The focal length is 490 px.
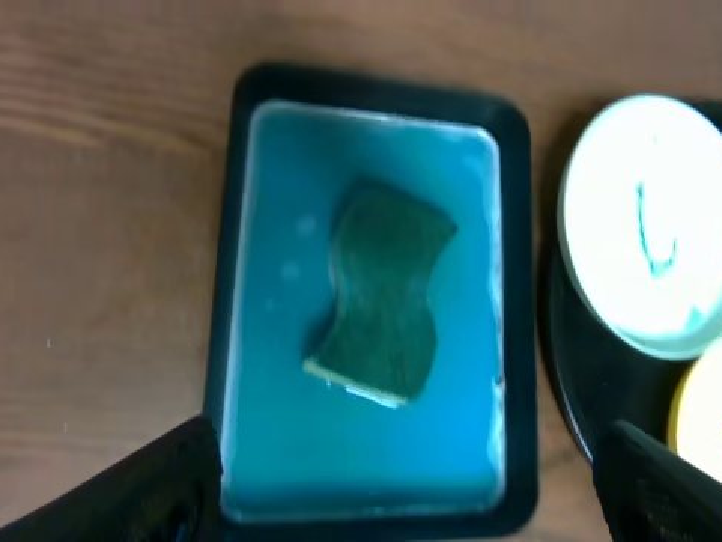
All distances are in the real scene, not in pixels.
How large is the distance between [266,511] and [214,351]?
96 millimetres

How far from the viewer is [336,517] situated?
0.287m

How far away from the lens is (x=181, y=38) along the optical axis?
0.334 metres

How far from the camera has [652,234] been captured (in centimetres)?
33.8

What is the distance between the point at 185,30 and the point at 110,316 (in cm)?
19.2

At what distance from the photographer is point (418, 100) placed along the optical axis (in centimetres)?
32.2

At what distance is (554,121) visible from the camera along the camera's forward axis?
367 millimetres

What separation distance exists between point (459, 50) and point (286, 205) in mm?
182

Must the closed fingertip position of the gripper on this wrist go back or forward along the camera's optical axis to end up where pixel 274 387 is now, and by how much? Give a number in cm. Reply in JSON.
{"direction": "forward", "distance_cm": 20.1}

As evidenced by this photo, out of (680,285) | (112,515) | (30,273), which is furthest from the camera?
(680,285)

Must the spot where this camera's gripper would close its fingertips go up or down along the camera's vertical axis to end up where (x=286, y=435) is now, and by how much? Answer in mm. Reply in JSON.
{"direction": "down", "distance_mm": 63}

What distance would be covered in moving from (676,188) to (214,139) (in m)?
0.333

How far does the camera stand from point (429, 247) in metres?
0.300

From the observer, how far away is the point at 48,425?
0.280 metres

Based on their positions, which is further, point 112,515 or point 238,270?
point 238,270

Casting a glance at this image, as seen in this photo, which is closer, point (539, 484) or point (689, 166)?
point (539, 484)

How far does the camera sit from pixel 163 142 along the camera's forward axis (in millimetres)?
319

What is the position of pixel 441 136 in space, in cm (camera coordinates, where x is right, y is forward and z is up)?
(5.7, 34.2, 9.5)

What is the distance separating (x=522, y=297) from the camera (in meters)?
0.319

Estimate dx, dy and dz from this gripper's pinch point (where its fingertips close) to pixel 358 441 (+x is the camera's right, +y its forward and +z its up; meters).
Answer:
(-0.009, 0.202, -0.069)

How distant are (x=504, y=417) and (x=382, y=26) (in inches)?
11.44

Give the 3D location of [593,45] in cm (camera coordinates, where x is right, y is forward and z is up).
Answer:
(19.3, 38.6, 18.7)

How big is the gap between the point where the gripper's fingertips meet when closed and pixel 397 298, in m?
0.199

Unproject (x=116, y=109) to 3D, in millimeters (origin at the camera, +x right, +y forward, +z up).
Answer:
(-151, 318, 101)

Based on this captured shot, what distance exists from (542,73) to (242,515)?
0.373m

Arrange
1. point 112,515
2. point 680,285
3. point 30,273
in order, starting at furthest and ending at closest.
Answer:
point 680,285
point 30,273
point 112,515

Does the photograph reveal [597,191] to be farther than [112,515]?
Yes
